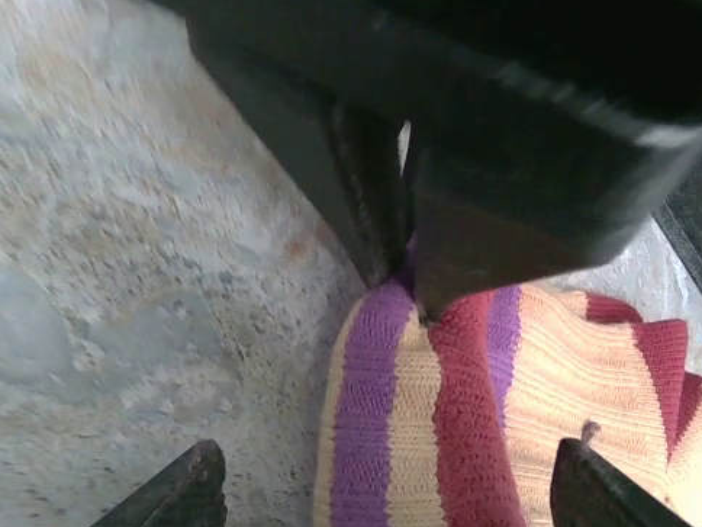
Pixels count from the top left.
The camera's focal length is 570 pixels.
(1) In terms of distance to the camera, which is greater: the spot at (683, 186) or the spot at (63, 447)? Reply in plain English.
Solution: It would be the spot at (683, 186).
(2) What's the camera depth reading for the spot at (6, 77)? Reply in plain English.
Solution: About 10.1 cm.
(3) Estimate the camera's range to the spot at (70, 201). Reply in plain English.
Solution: I'd say 10.3 cm.
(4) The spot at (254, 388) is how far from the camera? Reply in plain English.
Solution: Roughly 11.5 cm.
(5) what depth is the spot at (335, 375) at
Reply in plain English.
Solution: The spot at (335, 375) sits about 11.2 cm away.
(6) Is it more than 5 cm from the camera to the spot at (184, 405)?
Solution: yep
